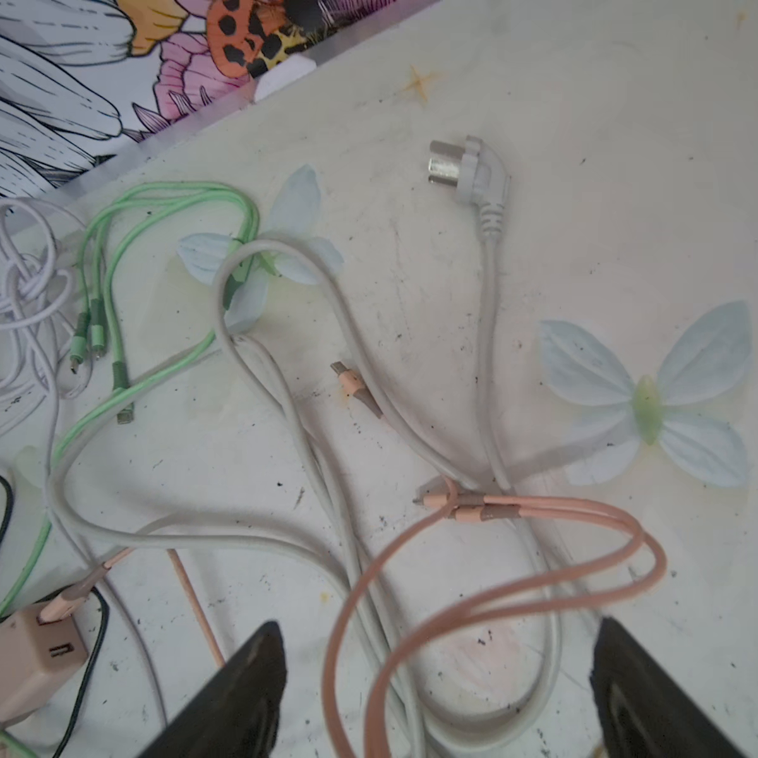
Q1. If someone said the white three-pin plug is to the right of the pink charger in this photo, would they be right?
A1. yes

Q2. If this photo were turned upside down, would the pink charger show up to the right or left of the white three-pin plug?
A2. right

Q3. Rotate this image 180 degrees: would the pink charger then appear higher than the white three-pin plug?
A3. yes

